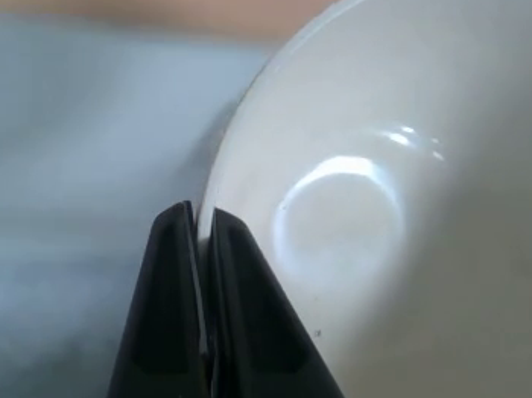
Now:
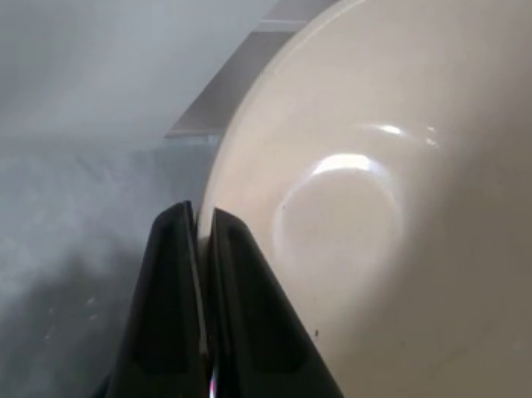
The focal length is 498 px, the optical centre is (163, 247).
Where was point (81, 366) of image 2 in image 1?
out of view
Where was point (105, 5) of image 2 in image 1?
[116, 190]
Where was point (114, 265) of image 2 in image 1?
[106, 343]
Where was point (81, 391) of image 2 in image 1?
out of view
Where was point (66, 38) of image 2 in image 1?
[91, 201]
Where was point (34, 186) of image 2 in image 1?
[49, 275]
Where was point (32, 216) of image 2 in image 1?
[45, 299]
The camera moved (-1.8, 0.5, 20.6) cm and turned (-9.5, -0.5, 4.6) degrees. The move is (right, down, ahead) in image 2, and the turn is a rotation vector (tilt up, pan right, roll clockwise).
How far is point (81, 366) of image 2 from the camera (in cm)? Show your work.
In image 1: out of view, so can't triangulate
Depth by eye ≈ 76.0 cm
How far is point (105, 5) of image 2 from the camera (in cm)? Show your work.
In image 1: (116, 190)
Lens distortion: small
Corrected for the turn = (116, 190) rotated by (9.5, 0.5, -4.6) degrees = (111, 108)
Shift in y = 108 - 5 = 103 px
Pixels from centre = 108 - 247 = -139 px
Depth = (focal length · move down - pixels from centre · move ahead) / shift = (498 · 0.5 - (-139) · 20.6) / 103 = (249 - (-2863.4)) / 103 = 3112.4 / 103 = 30.2 cm
